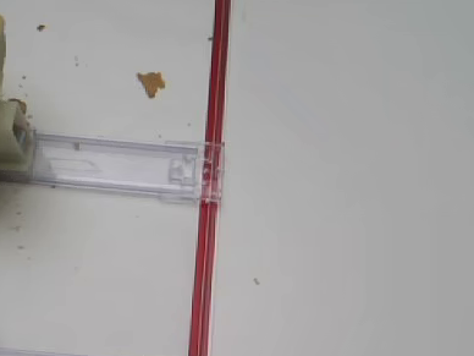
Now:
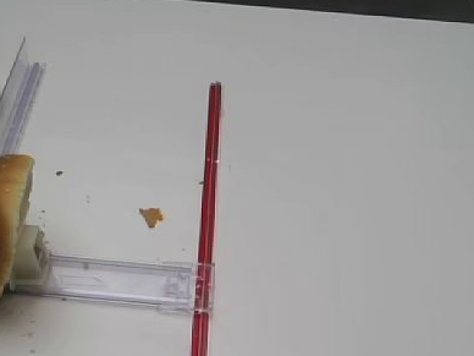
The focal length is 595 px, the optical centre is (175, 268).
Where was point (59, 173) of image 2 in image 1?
[40, 27]
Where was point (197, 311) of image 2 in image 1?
[204, 200]
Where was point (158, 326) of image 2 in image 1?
[160, 217]
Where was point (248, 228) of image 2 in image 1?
[265, 97]
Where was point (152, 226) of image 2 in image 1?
[152, 96]
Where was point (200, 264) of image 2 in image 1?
[208, 144]
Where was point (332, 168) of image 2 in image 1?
[368, 17]
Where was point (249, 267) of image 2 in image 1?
[265, 146]
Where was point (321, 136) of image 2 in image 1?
out of view
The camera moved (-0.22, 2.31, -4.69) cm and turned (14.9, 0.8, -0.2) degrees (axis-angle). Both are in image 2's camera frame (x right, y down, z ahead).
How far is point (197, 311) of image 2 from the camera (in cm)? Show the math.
In image 1: (204, 200)
Lens distortion: small
Corrected for the turn = (204, 200) rotated by (-14.9, -0.8, 0.2) degrees = (196, 356)
Shift in y = 356 - 311 = 45 px
Pixels from centre = 356 - 268 = 88 px
Depth = (focal length * move down - pixels from centre * move ahead) / shift = (595 * 2.31 - 88 * (-4.69)) / 45 = (1374.45 - (-412.72)) / 45 = 1787.17 / 45 = 39.7 cm
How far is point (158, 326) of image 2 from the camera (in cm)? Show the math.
In image 1: (160, 217)
Lens distortion: small
Corrected for the turn = (160, 217) rotated by (-14.9, -0.8, 0.2) degrees = (151, 373)
Shift in y = 373 - 326 = 47 px
Pixels from centre = 373 - 268 = 105 px
Depth = (focal length * move down - pixels from centre * move ahead) / shift = (595 * 2.31 - 105 * (-4.69)) / 47 = (1374.45 - (-492.45)) / 47 = 1866.9 / 47 = 39.7 cm
